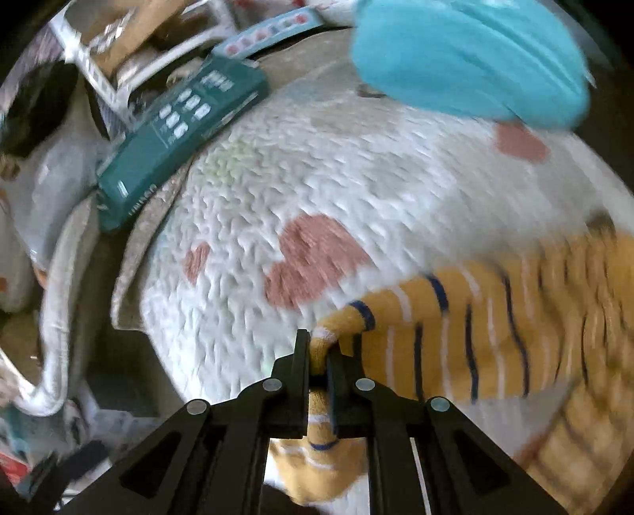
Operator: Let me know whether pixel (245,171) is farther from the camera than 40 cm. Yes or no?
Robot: no
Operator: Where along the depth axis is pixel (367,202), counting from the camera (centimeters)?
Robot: Its depth is about 20.0 cm.
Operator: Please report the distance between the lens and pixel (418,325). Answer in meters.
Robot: 0.133 m.
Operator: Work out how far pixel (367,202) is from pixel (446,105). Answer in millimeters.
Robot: About 194 mm apart.
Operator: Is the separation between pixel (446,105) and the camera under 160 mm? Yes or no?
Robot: no
